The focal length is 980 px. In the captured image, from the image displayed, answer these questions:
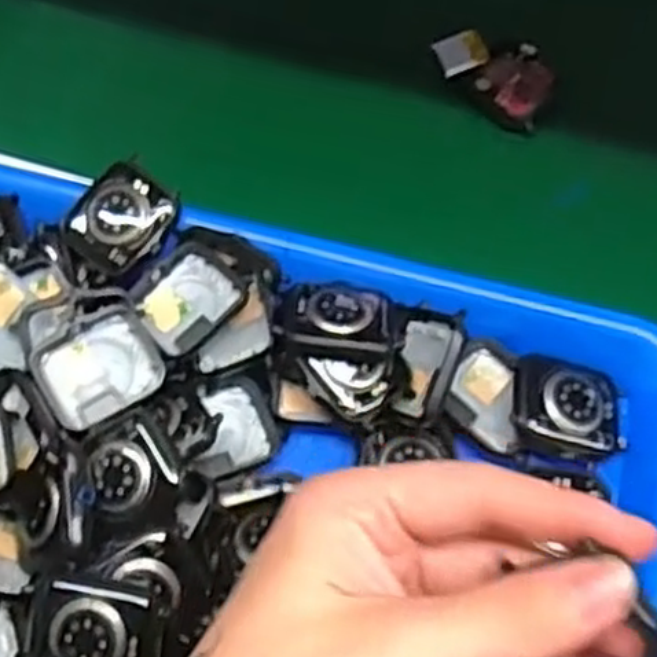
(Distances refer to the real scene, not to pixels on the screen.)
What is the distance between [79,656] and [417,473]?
5.12 inches

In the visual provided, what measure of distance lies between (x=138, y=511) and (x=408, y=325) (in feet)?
0.426

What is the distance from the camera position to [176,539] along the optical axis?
0.330 metres

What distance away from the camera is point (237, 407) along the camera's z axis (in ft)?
1.249

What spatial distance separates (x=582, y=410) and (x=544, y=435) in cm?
1.8

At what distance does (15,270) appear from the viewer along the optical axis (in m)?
0.365

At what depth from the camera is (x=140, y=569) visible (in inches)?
12.85

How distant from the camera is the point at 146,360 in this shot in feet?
1.170

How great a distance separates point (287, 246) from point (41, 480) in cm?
13.3

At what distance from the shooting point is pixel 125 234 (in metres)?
0.379

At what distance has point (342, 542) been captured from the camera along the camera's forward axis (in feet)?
0.808

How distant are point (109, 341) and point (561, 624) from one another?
0.645 feet

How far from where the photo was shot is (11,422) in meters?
0.338

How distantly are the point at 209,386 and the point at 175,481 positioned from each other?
2.22 inches

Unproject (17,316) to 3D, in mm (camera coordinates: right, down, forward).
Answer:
(-115, -4, 356)

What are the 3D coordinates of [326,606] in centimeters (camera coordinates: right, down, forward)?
(-0.1, 6.6, 23.1)

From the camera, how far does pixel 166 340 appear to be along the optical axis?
37.2 centimetres

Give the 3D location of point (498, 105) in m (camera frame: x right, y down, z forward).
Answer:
(0.077, -0.102, 0.457)
